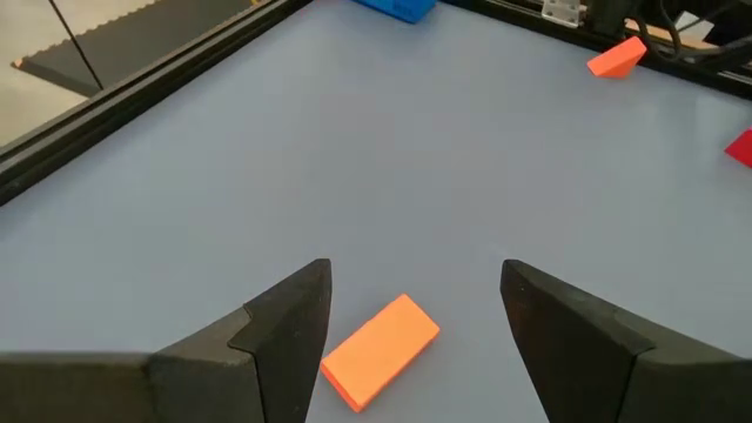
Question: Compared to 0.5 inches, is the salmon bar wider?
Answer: yes

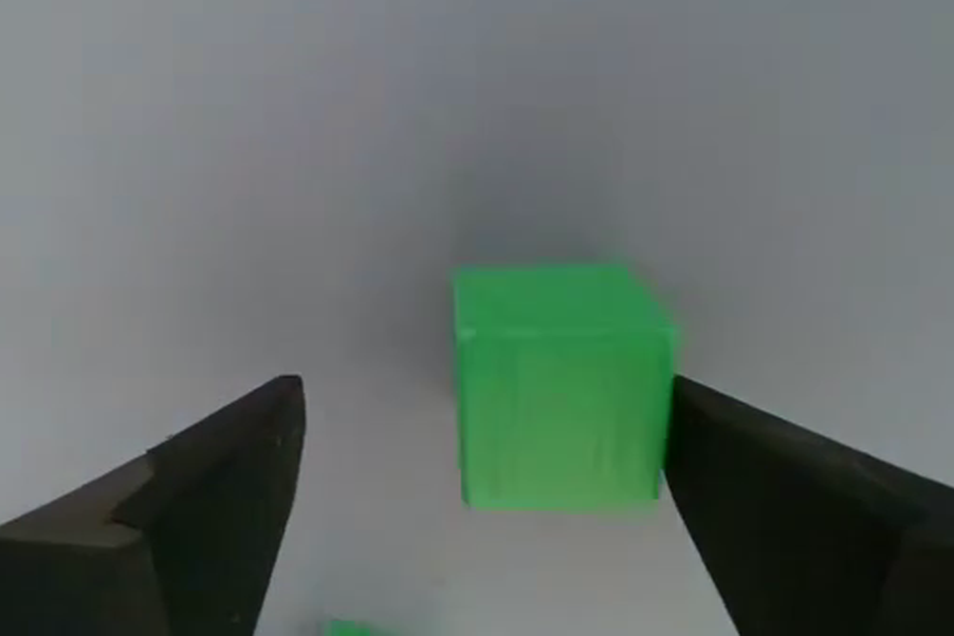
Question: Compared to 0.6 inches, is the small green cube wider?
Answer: yes

